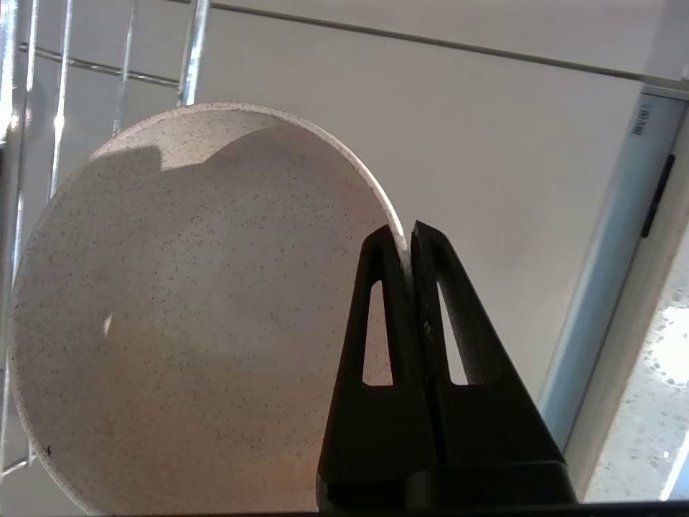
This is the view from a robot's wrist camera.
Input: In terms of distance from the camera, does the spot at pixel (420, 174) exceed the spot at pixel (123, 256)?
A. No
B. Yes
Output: B.
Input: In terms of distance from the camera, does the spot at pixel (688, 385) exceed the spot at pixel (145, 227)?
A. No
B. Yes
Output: B.
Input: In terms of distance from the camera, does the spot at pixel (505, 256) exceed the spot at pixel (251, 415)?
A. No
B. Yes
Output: B.
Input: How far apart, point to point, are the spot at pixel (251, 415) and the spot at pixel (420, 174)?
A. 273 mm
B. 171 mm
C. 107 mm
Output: B.
